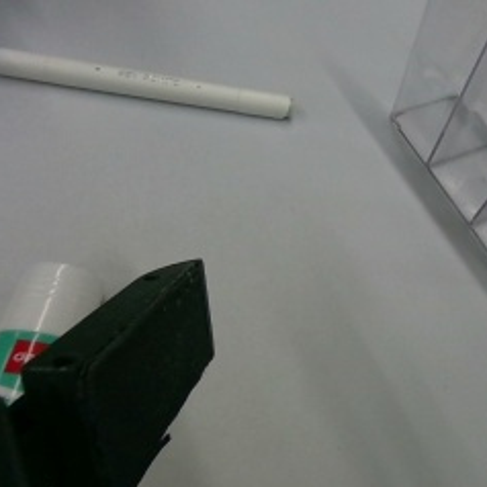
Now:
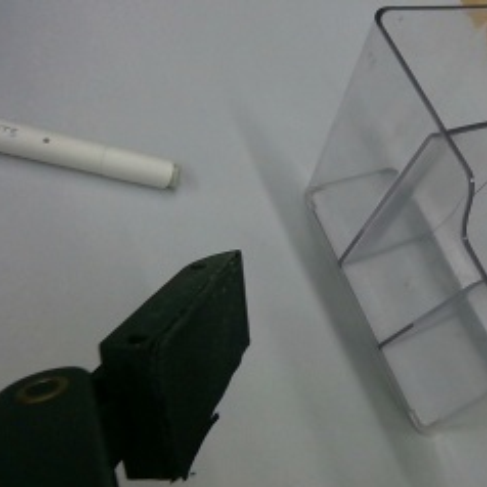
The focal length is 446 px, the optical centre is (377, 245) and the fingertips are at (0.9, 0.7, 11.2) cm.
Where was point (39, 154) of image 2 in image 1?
[193, 99]
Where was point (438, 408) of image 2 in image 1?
out of view
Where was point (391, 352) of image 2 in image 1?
[480, 229]
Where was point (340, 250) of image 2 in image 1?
[425, 155]
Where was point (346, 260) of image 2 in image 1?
[432, 163]
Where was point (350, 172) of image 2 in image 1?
[423, 100]
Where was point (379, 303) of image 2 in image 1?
[464, 194]
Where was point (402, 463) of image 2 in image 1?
out of view
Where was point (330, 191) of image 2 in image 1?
[410, 114]
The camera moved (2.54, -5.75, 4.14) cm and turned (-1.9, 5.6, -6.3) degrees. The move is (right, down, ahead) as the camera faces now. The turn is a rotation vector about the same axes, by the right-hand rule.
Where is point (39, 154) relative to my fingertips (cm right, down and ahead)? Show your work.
In image 1: (193, 99)
Lens distortion: small
Without the rotation = (193, 99) rotated by (1.9, -5.6, 6.3) degrees = (156, 52)
Parallax in x = 156 - 39 = 117 px
Pixels from centre = 156 - 377 = -221 px
Depth = (focal length · move right - pixels from centre · move ahead) / parallax = (446 · 2.54 - (-221) · 4.14) / 117 = (1132.84 - (-914.94)) / 117 = 2047.78 / 117 = 17.5 cm
Right of the camera = (x - centre x) · depth / focal length = (39 - 377) · 17.5 / 446 = -13.3 cm
Down from the camera = (y - centre y) · depth / focal length = (154 - 245) · 17.5 / 446 = -3.6 cm
Offset = (right, down, depth) - fingertips = (-13.3, -3.6, 17.5) - (0.9, 0.7, 11.2) = (-14.2, -4.3, 6.3) cm
If I closed now, would that point be between the fingertips? no
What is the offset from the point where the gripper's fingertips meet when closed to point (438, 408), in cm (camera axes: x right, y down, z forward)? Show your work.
In image 1: out of view, so can't triangulate
Depth by eye ≈ 17.3 cm
Right of the camera = (x - centre x) · depth / focal length = (438 - 377) · 17.3 / 446 = 2.4 cm
Down from the camera = (y - centre y) · depth / focal length = (408 - 245) · 17.3 / 446 = 6.3 cm
Offset = (right, down, depth) - fingertips = (2.4, 6.3, 17.3) - (0.9, 0.7, 11.2) = (1.5, 5.6, 6.1) cm
If I closed now, would that point be between the fingertips? no
